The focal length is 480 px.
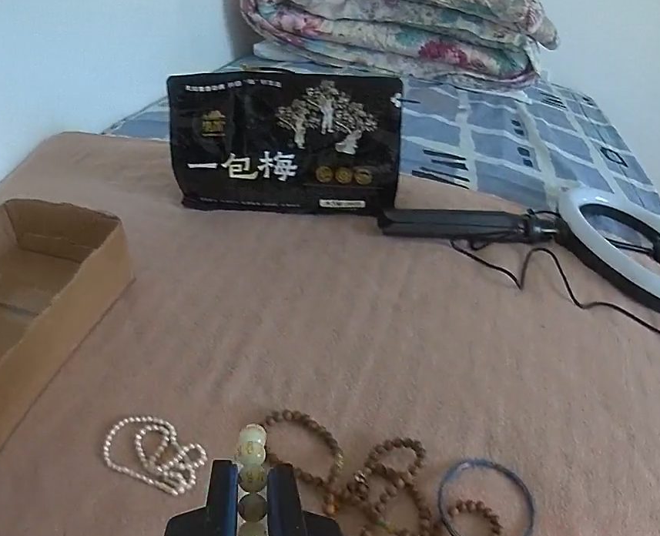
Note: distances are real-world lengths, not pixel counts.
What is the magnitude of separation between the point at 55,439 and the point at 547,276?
472 millimetres

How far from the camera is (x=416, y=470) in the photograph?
276 millimetres

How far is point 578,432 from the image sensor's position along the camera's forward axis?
0.310m

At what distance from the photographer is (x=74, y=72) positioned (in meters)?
0.653

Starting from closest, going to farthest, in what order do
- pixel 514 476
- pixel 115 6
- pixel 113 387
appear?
pixel 514 476 < pixel 113 387 < pixel 115 6

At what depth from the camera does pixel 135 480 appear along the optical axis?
25.1 centimetres

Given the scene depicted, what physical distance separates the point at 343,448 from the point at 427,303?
16.4cm

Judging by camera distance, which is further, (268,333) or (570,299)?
(570,299)

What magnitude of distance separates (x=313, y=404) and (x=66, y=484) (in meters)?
0.175

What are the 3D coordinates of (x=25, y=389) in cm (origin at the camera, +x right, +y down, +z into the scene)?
(-20.9, 7.9, 27.1)

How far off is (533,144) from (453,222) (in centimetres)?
47.1

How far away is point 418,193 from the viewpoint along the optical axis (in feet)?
1.816

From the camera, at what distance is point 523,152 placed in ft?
2.571

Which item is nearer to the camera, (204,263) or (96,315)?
(96,315)

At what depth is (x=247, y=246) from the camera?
454 mm

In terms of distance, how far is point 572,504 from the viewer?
0.861 ft

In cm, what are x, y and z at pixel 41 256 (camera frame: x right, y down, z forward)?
(-28.6, -2.0, 41.3)
